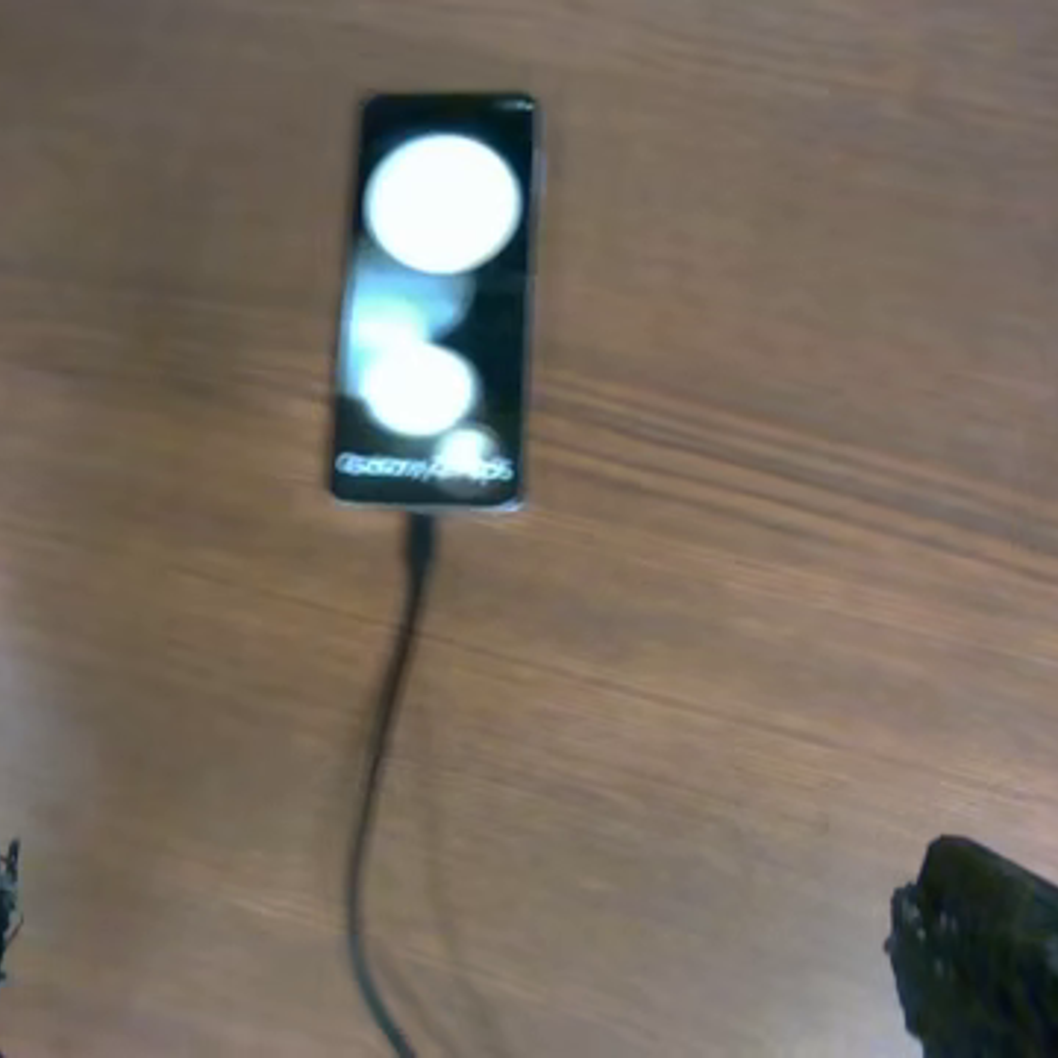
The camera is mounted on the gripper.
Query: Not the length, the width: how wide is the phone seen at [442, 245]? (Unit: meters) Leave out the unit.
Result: 0.070
